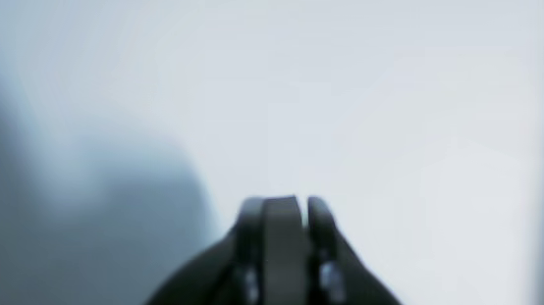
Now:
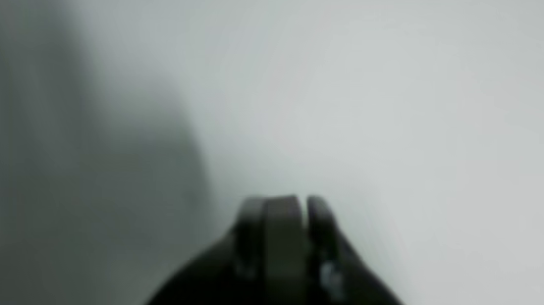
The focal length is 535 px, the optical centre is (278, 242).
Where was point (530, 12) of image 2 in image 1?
[54, 18]
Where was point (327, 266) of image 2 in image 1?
on the gripper
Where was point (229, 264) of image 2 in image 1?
on the gripper
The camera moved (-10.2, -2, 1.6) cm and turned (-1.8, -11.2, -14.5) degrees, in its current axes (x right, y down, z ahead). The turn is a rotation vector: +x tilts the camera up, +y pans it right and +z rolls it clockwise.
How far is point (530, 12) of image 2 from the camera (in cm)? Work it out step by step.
Same point in image 1: (54, 18)
Lens distortion: small
Corrected for the turn = (54, 18) rotated by (1.8, 11.2, 14.5) degrees = (227, -25)
Shift in x = 227 - 530 = -303 px
Pixels from centre = 227 - 278 = -51 px
Depth = (focal length * move right - pixels from centre * move ahead) / shift = (535 * (-10.2) - (-51) * 1.6) / (-303) = (-5457 - (-81.6)) / (-303) = -5375.4 / (-303) = 17.7 cm
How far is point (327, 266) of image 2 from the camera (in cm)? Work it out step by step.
Same point in image 1: it moves with the camera, so can't triangulate
Depth by eye ~ 9.5 cm
